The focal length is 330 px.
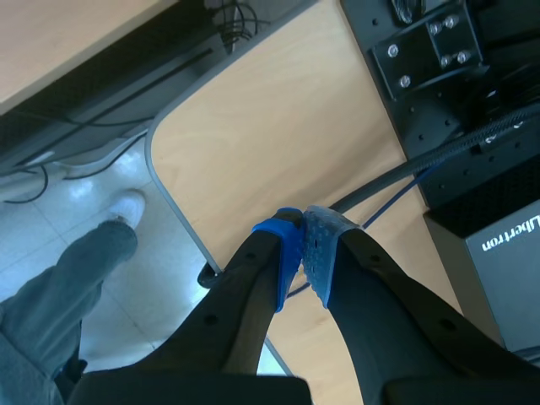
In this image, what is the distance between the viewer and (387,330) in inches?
3.04

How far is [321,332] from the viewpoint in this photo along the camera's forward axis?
40.7cm

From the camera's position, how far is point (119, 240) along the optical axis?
3.068 feet

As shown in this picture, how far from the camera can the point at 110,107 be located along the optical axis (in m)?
0.518

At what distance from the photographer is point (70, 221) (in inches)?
40.61

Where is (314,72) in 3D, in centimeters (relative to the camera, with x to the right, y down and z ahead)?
(4.0, -13.2, 31.9)

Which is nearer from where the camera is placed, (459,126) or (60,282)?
(459,126)

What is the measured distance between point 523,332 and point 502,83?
0.800 feet

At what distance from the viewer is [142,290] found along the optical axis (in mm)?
1122

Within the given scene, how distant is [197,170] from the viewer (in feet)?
1.110

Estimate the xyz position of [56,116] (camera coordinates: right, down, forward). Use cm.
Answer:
(-30.1, -13.0, 45.8)

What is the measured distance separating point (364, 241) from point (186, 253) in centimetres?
105.3

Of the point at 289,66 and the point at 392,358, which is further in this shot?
the point at 289,66

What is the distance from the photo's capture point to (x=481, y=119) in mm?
319

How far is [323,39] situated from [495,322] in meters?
0.325

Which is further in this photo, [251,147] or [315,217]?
[251,147]

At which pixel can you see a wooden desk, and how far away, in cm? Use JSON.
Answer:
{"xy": [254, 143], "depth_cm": 33.5}

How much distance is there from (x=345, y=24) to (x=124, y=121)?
0.472 metres
